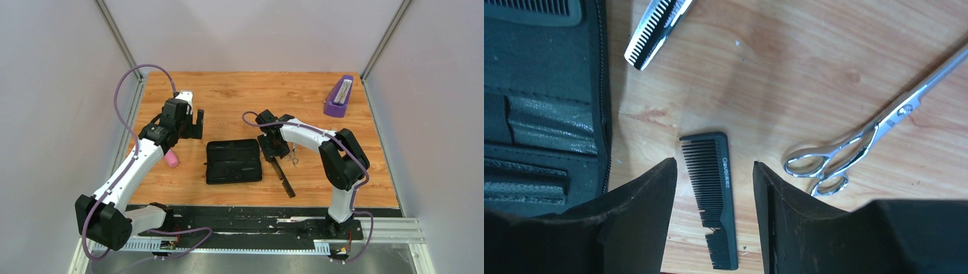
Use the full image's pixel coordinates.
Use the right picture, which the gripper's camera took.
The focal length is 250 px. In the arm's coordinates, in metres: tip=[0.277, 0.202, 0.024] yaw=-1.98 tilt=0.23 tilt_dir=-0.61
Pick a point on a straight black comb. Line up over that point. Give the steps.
Straight black comb: at (712, 188)
Going straight down, the gripper lands at: (713, 155)
Gap right in the image ≈ -0.001 m
Gap up in the image ≈ -0.032 m
Image right, in the arm's axes = (cos(yaw), sin(yaw)) = (cos(-1.98), sin(-1.98)) = (-0.398, -0.917)
Image up, in the arm's axes = (-sin(yaw), cos(yaw)) = (0.917, -0.398)
Move = gap right × image right + gap up × image up = -0.001 × (-0.398, -0.917) + (-0.032) × (0.917, -0.398) = (-0.029, 0.014) m
Target = tip + move = (0.277, 0.202) + (-0.029, 0.014) = (0.248, 0.216) m
Distance to move = √((-0.029)² + 0.014²) = 0.032 m
Lined up before the move (within 0.02 m)? 0.032 ≥ 0.02, so no
